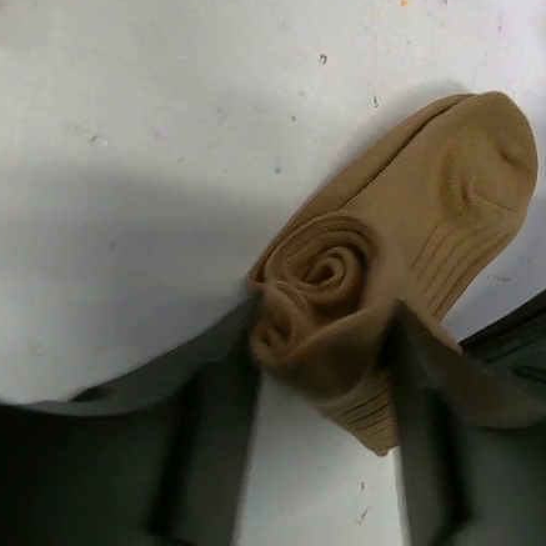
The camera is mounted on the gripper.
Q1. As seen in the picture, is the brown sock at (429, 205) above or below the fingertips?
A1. Above.

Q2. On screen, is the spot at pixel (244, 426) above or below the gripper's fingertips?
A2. Below.

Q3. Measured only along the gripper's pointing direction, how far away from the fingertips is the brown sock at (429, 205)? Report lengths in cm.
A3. Roughly 4.9cm.

